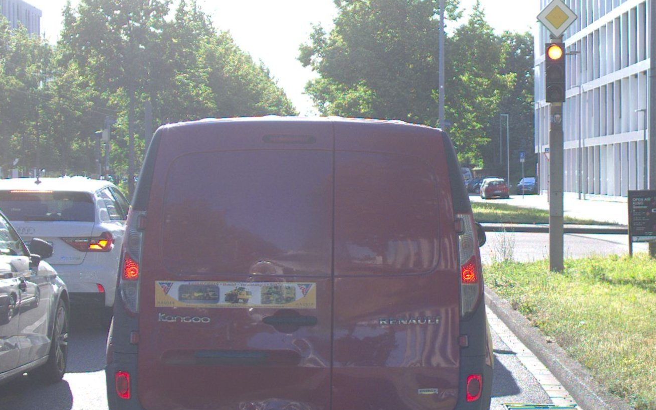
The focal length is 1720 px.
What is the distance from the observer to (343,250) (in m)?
7.46

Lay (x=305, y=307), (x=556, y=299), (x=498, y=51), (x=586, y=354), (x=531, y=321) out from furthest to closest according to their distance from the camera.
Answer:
(x=498, y=51), (x=556, y=299), (x=531, y=321), (x=586, y=354), (x=305, y=307)

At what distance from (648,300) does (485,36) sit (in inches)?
1915

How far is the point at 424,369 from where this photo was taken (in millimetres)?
7449

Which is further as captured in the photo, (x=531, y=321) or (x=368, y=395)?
(x=531, y=321)

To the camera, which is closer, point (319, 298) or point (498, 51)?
point (319, 298)

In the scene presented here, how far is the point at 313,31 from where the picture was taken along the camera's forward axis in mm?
69701

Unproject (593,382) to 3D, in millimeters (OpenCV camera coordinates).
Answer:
(1846, 1225, 11926)

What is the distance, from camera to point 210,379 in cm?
759

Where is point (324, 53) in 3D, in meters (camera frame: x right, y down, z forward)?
(-0.16, -6.09, 69.55)

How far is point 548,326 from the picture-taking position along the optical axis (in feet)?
52.4

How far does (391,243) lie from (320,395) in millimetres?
720

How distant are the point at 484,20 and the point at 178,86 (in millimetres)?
12929

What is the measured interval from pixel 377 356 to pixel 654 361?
5.45m

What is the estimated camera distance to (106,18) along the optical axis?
67407 millimetres

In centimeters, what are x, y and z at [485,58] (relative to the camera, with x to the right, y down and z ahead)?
(609, -562, 6625)

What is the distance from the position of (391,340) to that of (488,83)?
61.8 meters

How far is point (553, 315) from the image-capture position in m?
16.5

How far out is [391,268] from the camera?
7.49 metres

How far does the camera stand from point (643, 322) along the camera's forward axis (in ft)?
52.2

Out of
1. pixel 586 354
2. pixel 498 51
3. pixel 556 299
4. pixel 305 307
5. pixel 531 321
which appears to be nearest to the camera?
pixel 305 307

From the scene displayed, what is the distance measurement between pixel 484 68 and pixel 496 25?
72.1 inches
